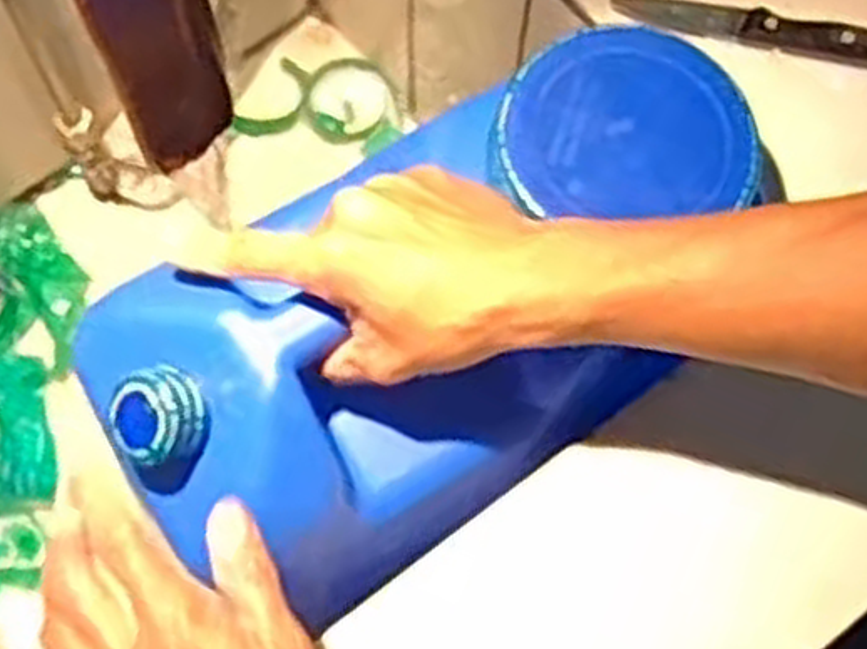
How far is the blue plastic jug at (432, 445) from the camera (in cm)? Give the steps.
Edge pixels: (138, 499), (743, 95)
True size ≈ 34.1 cm
Size in the image = √((743 - 138)² + (499 - 95)²) = 727 px
Focal length ≈ 1290 px
Distance from the camera = focal length · true size / size in the image = 1290 · 34.1 / 727 = 60.5 cm
